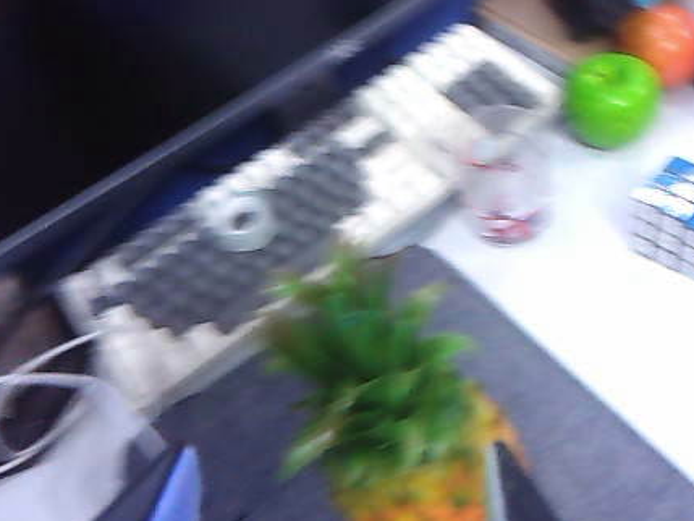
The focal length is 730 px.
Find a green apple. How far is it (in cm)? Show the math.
Position in the image: (612, 91)
Edges: (565, 100), (659, 100)
Apparent span = 659 − 565 = 94 px
Physical span ≈ 7.8 cm
Depth = focal length × physical span ÷ apparent span = 730 × 7.8 ÷ 94 = 60.6 cm
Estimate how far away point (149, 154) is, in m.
0.48
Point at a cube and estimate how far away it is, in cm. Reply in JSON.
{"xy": [683, 207], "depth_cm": 53.0}
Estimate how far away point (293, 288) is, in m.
0.33
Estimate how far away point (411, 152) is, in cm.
64.2
